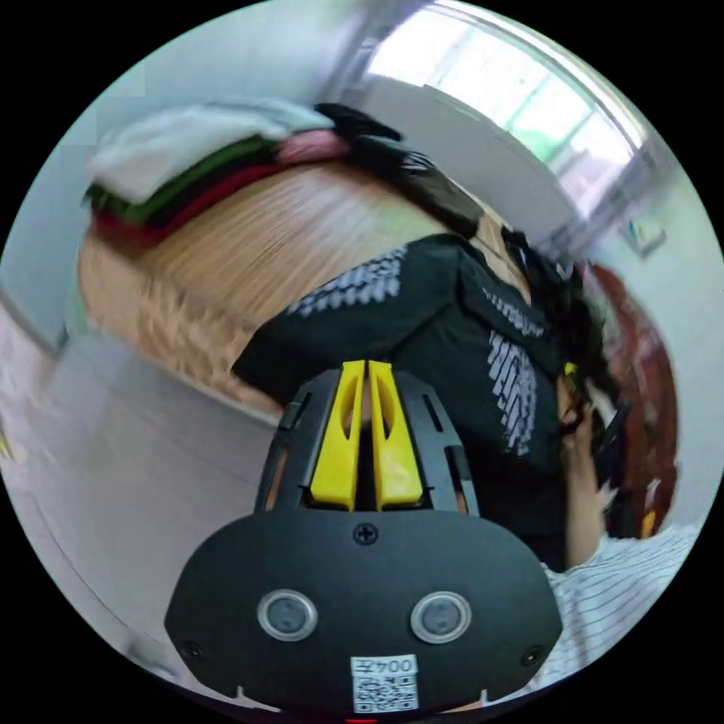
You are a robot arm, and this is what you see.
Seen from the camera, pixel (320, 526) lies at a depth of 46 mm.
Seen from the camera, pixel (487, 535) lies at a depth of 42 mm.
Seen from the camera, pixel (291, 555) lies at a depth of 39 mm.
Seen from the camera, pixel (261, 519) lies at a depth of 46 mm.
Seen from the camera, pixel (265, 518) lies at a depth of 46 mm.
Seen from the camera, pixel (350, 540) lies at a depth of 44 mm.
